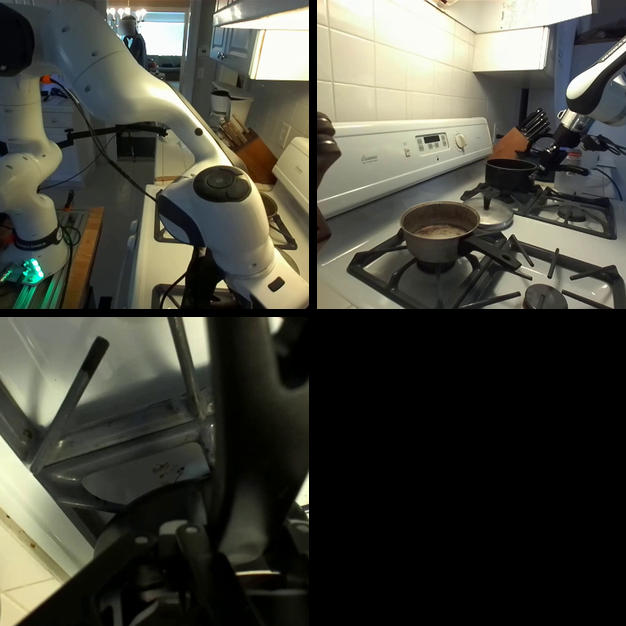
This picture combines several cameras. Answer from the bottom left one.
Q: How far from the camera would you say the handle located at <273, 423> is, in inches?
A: 3.5 in.
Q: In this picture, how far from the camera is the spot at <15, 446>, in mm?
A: 246 mm.
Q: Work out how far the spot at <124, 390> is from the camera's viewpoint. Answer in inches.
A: 9.7 in.
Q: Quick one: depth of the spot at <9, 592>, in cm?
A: 36.9 cm.
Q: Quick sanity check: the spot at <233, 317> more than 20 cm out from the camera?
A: No.
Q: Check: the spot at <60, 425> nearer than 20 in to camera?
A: Yes.
